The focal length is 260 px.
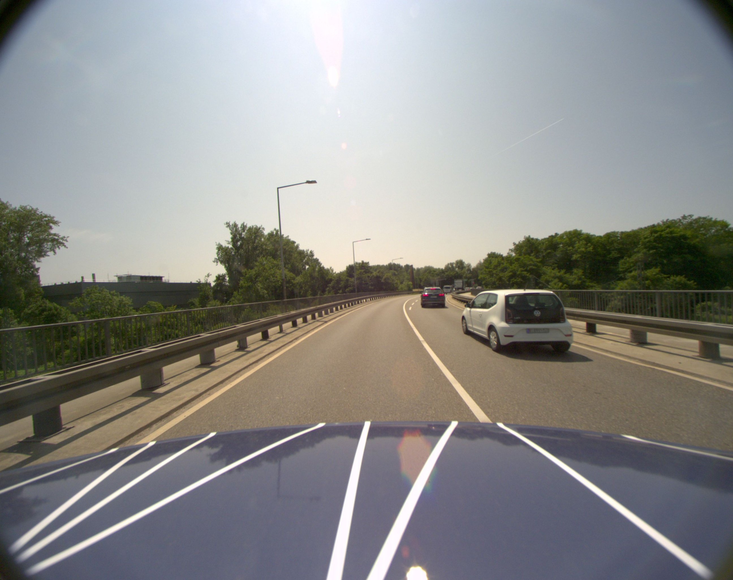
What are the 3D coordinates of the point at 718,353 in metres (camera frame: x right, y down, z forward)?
(5.75, 1.00, 4.22)

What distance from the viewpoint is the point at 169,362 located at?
4.05m

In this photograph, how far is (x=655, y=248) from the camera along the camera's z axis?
205ft

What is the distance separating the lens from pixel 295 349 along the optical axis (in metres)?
7.56

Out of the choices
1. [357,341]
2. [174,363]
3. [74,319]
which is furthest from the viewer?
[74,319]

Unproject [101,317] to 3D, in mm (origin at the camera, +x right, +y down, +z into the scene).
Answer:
(-50425, 4605, 48776)

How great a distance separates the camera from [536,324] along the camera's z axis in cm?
454

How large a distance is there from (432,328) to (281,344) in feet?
20.2

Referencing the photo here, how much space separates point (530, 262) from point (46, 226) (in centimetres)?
12558

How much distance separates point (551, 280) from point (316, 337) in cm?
7247

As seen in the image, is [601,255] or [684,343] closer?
[684,343]

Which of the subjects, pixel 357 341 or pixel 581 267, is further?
pixel 581 267

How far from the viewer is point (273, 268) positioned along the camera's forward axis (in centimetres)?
6445

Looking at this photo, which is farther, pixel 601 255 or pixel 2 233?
pixel 601 255

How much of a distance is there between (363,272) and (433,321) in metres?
50.0

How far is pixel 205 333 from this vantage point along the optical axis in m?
9.26

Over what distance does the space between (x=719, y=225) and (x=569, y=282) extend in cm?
4159

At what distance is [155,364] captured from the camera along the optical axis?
3798mm

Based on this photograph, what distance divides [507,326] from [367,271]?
57744 millimetres

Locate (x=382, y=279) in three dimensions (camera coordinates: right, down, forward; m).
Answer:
(3.58, -3.14, 61.67)

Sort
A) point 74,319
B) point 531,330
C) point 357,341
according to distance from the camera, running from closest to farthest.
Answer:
point 531,330, point 357,341, point 74,319

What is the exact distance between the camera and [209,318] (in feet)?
31.3

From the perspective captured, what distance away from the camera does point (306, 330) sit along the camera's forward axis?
1068 cm
